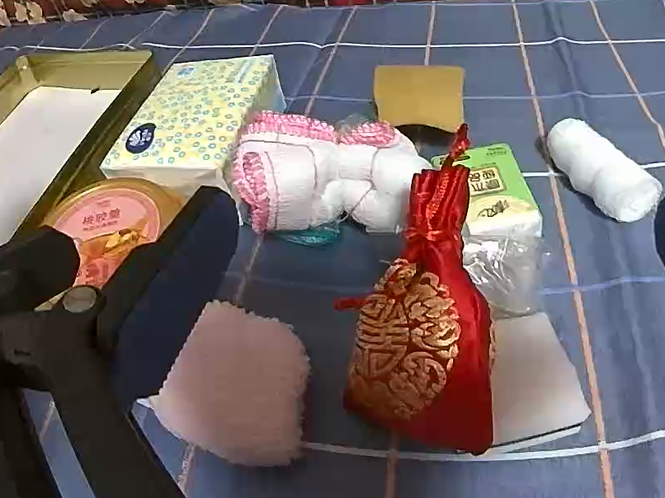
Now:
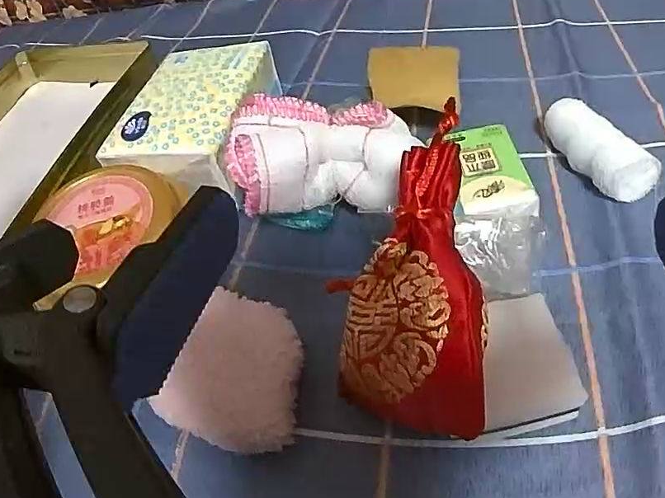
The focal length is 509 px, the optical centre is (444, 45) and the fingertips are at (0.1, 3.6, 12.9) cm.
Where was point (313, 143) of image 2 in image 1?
[322, 162]
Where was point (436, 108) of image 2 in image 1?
[442, 127]
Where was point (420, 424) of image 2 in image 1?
[426, 438]
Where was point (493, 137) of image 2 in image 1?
[498, 156]
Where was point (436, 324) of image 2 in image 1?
[446, 344]
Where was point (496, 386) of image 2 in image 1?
[502, 402]
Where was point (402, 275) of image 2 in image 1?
[412, 296]
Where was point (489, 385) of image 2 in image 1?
[496, 401]
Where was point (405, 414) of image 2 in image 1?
[413, 429]
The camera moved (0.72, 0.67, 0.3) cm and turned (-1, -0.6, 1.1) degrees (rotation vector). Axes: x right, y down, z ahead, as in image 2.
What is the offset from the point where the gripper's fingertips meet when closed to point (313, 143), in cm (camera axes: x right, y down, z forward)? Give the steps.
Match in image 1: (322, 162)
Lens distortion: small
With the camera's turn undone = (322, 162) rotated by (1, 0.6, -1.1) degrees = (330, 155)
Parallax in x = 330 - 313 = 17 px
Pixels from centre = 330 - 444 = -114 px
Depth = (focal length * move right - pixels from centre * move ahead) / parallax = (509 * 0.72 - (-114) * 0.3) / 17 = (366.48 - (-34.2)) / 17 = 400.68 / 17 = 23.6 cm
Right of the camera ~ -6.3 cm
Down from the camera ~ 4.7 cm
Offset = (right, down, depth) - fingertips = (-6.3, 4.7, 23.6) - (0.1, 3.6, 12.9) = (-6.4, 1.1, 10.7) cm
Between the fingers? no
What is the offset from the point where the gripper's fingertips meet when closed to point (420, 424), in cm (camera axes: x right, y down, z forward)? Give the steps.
Match in image 1: (426, 438)
Lens distortion: too large to triangulate
Depth by eye ~ 14.1 cm
Right of the camera ~ -0.9 cm
Down from the camera ~ 13.2 cm
Offset = (right, down, depth) - fingertips = (-0.9, 13.2, 14.1) - (0.1, 3.6, 12.9) = (-1.0, 9.6, 1.2) cm
Between the fingers? no
